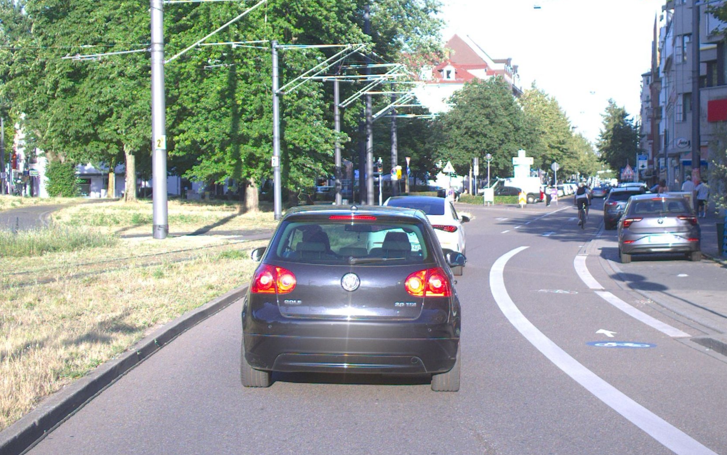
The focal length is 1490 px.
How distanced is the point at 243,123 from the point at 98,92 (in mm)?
13199

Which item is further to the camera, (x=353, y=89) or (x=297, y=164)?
(x=353, y=89)

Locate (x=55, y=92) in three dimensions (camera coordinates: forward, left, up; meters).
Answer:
(73.43, 15.20, 6.61)

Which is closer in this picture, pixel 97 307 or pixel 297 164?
pixel 97 307

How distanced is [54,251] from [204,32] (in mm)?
27893

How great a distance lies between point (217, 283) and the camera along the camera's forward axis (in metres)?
23.9

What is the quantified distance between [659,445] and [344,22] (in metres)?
52.8

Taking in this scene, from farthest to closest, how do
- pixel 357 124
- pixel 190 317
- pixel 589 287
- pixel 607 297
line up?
pixel 357 124 → pixel 589 287 → pixel 607 297 → pixel 190 317

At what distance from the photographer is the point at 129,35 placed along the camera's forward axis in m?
62.0

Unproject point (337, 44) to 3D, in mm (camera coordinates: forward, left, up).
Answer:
(65481, 1121, 7991)

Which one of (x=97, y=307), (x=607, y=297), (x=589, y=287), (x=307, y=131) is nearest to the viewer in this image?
(x=97, y=307)

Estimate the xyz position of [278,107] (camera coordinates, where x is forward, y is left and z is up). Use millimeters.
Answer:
(62316, 3539, 5013)

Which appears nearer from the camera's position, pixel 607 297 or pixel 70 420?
pixel 70 420

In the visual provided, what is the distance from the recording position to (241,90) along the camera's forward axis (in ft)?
200

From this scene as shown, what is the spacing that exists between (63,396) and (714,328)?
9997mm

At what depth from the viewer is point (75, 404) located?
10.3 metres

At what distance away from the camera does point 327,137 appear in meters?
60.8

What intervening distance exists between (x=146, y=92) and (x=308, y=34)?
7.37 metres

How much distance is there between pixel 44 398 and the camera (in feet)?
34.1

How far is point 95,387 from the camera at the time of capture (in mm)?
11087

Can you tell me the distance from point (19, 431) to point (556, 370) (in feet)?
19.9

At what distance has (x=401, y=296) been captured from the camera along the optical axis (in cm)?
1077

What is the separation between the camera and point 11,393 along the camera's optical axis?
10366 mm
